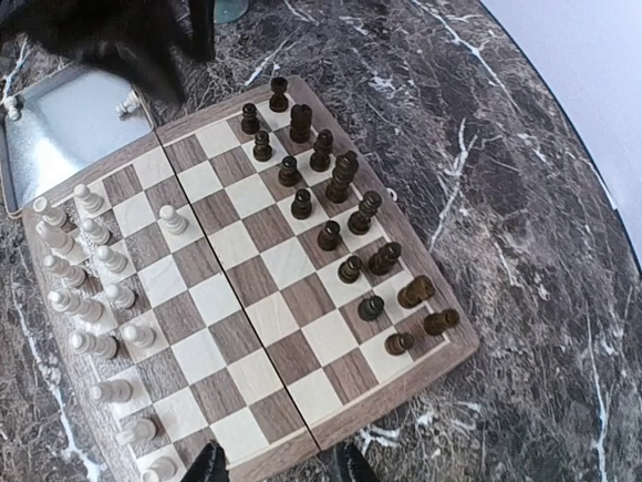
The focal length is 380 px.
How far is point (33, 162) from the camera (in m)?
0.326
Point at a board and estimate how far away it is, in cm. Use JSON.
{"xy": [263, 365], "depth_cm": 25.2}
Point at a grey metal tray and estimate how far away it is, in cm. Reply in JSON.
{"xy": [70, 126], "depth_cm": 33.8}
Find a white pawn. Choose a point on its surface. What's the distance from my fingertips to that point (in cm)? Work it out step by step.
Where the fingertips would meet: at (279, 459), depth ≈ 9.4 cm
White pawn: at (175, 222), depth ≈ 27.4 cm
Ahead = object depth − fingertip depth = 27.4 − 9.4 = 18.0 cm
Right of the fingertips ≈ -7.6 cm
Down from the fingertips ≈ -8.5 cm
Distance = √(ahead² + right² + down²) = √(18.0² + (-7.6)² + (-8.5)²) = 21.3 cm
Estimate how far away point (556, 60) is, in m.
0.360
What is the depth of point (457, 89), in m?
0.360
